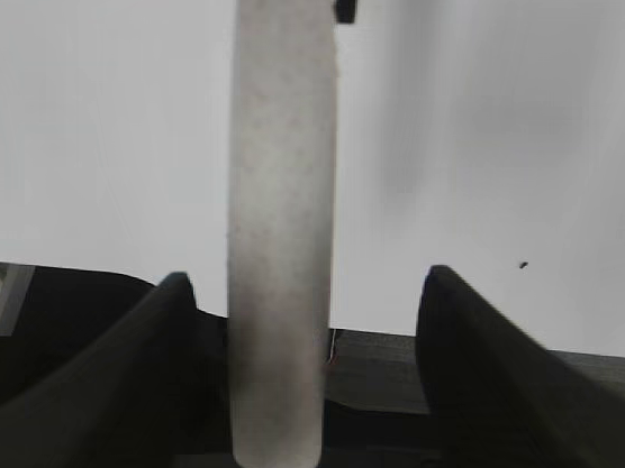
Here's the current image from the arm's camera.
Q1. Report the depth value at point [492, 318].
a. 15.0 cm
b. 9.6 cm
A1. b

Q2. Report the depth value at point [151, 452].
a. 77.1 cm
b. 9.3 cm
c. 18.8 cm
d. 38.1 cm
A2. b

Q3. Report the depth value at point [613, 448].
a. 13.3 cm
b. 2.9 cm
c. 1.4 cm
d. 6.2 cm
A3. d

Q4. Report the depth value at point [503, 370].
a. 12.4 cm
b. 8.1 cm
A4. b

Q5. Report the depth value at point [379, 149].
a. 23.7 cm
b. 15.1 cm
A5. a

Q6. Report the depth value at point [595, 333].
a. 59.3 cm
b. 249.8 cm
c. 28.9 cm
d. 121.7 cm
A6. c

